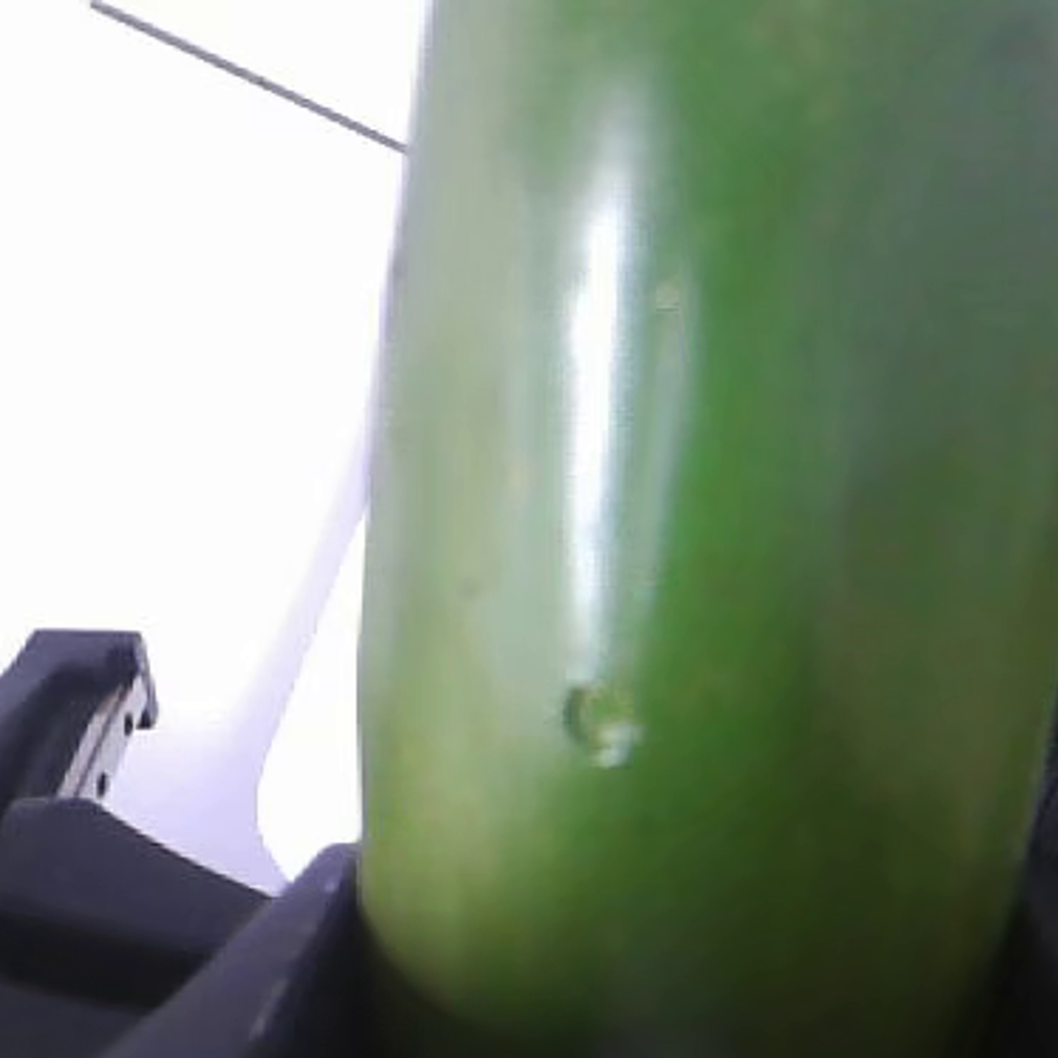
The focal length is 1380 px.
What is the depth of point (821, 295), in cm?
7.2
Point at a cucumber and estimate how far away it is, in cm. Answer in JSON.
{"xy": [751, 332], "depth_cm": 7.2}
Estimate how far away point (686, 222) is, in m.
0.071
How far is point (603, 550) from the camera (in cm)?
7.6
